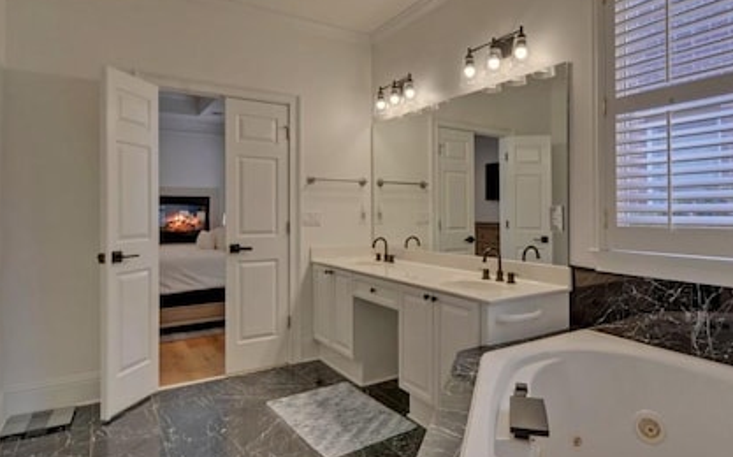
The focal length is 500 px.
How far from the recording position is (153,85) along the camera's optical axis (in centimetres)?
346

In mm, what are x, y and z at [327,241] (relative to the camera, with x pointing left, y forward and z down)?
(280, 4023, 115)

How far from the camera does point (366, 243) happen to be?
4161 mm

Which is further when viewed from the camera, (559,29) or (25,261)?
(25,261)

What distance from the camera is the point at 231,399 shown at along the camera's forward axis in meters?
3.19

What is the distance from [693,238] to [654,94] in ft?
2.13

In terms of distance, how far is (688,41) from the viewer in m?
1.93

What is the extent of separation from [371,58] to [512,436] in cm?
360

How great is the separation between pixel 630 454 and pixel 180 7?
146 inches

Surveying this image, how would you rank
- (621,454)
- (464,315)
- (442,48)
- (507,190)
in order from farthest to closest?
(442,48)
(507,190)
(464,315)
(621,454)

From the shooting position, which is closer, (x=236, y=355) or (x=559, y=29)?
(x=559, y=29)

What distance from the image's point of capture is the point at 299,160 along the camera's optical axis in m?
3.93

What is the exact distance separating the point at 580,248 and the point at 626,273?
0.94ft

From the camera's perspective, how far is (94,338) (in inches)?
130

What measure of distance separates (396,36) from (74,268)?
8.89ft

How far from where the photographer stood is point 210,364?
3.97 meters

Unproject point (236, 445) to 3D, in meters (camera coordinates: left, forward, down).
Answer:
(0.64, 2.53, 1.10)

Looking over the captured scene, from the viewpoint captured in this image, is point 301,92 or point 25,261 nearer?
point 25,261

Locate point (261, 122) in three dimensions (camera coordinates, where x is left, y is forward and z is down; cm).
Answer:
(73, 384, -76)

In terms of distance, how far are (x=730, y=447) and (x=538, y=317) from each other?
3.25 feet

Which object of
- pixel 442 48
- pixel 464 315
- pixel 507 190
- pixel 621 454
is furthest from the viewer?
pixel 442 48

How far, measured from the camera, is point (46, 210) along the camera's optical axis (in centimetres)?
323

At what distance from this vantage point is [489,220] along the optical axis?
9.74ft
